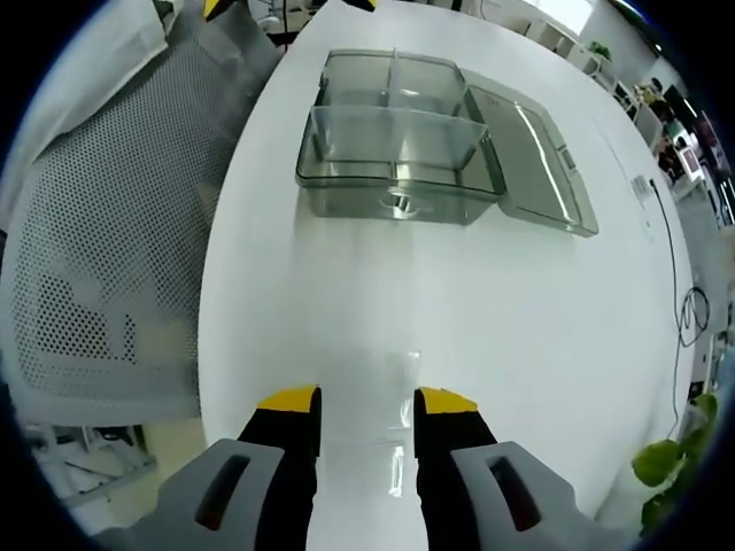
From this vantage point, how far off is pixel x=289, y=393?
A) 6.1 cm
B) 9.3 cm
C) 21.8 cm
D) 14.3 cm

B

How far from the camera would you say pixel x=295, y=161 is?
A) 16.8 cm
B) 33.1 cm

A

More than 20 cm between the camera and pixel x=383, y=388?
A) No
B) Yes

A

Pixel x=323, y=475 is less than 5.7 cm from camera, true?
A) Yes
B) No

B

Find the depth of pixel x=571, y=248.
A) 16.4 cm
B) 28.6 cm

A

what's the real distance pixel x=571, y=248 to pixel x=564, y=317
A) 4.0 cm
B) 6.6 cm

B

